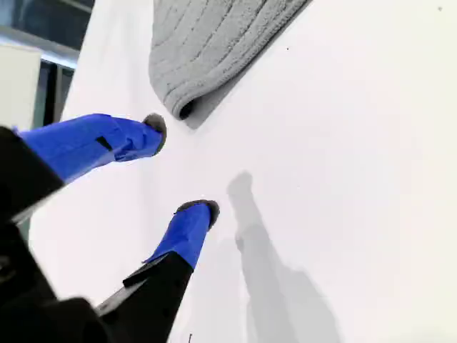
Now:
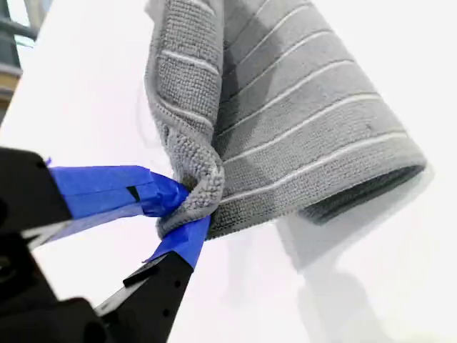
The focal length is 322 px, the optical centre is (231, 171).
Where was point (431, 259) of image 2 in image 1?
[330, 70]
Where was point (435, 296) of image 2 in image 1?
[328, 119]
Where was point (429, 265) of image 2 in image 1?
[326, 78]
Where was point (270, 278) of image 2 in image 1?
[177, 150]
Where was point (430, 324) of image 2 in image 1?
[317, 160]
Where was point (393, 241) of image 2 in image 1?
[293, 63]
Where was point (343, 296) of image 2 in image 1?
[234, 149]
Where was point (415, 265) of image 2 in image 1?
[311, 84]
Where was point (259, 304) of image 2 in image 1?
[165, 183]
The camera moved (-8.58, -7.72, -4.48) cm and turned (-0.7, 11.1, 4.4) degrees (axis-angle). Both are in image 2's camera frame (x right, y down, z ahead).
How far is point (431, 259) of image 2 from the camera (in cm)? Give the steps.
Same point in image 1: (330, 70)
Lens distortion: small
Without the rotation = (330, 70) rotated by (0.7, -11.1, -4.4) degrees = (257, 65)
Parallax in y = 65 - 259 = -194 px
Pixels from centre = 65 - 171 = -106 px
Depth = (focal length * move down - pixels from centre * move ahead) / parallax = (322 * (-7.72) - (-106) * (-4.48)) / (-194) = (-2485.84 - 474.88) / (-194) = -2960.72 / (-194) = 15.3 cm
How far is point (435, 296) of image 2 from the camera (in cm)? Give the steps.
Same point in image 1: (328, 119)
Lens distortion: small
Without the rotation = (328, 119) rotated by (0.7, -11.1, -4.4) degrees = (259, 112)
Parallax in y = 112 - 296 = -184 px
Pixels from centre = 112 - 171 = -59 px
Depth = (focal length * move down - pixels from centre * move ahead) / parallax = (322 * (-7.72) - (-59) * (-4.48)) / (-184) = (-2485.84 - 264.32) / (-184) = -2750.16 / (-184) = 14.9 cm
